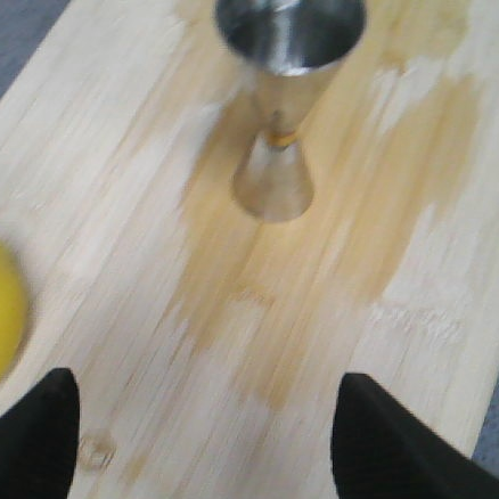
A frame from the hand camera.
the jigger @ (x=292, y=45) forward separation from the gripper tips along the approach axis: 4.1 in
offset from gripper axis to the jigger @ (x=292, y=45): 1.2 in right / 2.8 in up
